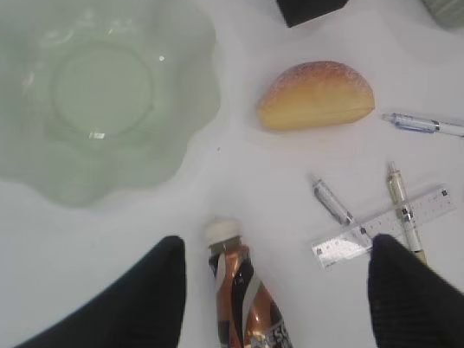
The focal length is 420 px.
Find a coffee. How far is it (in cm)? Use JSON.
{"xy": [254, 325], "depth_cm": 34.7}
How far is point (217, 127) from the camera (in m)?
0.426
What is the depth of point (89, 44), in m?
0.412
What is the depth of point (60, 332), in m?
0.073
